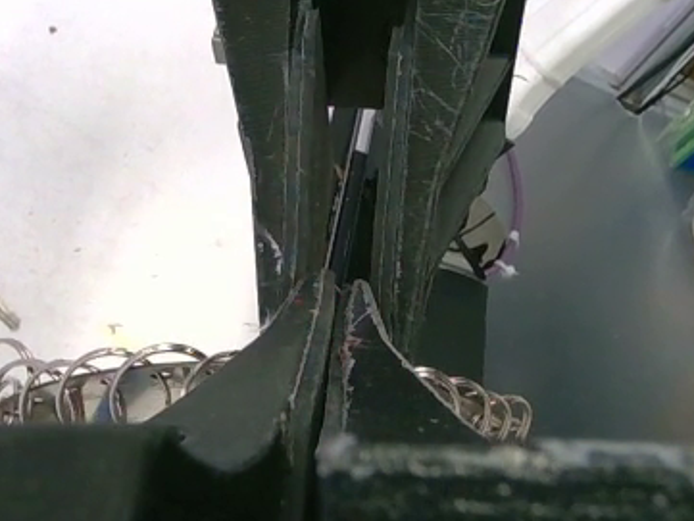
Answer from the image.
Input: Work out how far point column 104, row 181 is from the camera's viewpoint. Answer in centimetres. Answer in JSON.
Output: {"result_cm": 55}
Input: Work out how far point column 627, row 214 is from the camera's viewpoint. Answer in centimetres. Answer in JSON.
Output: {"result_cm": 73}
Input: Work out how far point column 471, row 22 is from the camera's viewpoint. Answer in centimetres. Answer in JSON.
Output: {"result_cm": 14}
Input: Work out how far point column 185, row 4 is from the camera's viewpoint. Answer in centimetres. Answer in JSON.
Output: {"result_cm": 66}
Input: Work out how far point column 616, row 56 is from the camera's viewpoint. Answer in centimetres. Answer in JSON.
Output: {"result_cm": 81}
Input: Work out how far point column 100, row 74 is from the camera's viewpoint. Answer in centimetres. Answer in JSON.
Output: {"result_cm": 59}
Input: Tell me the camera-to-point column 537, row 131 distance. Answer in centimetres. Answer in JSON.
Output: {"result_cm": 75}
